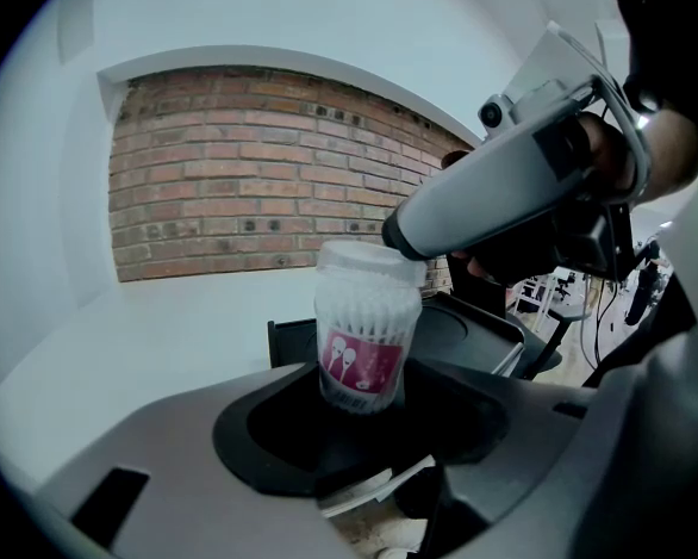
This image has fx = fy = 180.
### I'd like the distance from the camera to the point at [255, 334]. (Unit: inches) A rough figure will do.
11 in

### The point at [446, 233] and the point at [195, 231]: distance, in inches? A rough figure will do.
26 in

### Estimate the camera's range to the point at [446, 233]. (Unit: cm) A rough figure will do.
5 cm

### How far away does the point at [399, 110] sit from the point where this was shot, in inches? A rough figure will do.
22 in

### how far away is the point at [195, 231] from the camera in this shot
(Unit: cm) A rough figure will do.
45 cm

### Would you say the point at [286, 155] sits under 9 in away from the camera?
no

